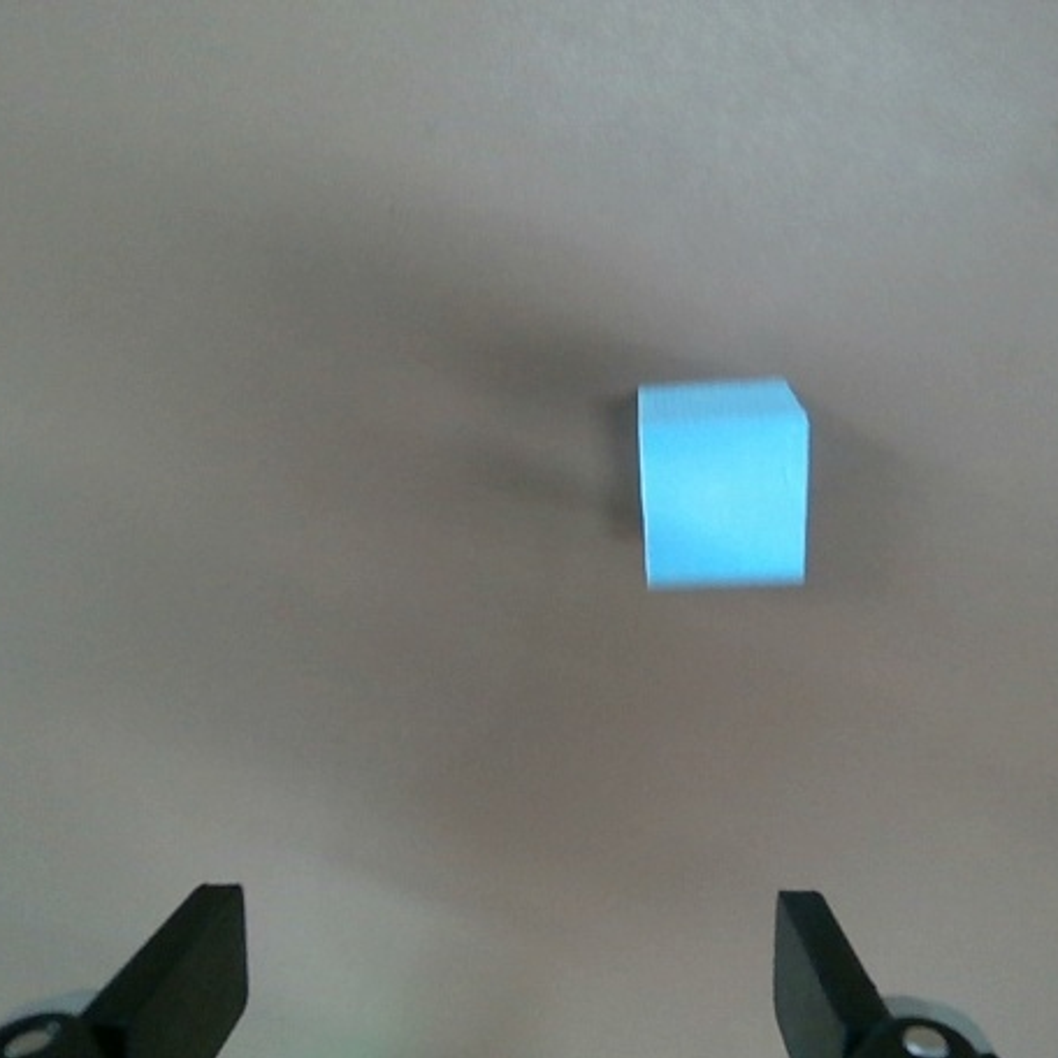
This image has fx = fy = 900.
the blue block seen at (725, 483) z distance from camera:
31.7 centimeters
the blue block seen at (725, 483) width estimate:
5.9 centimeters
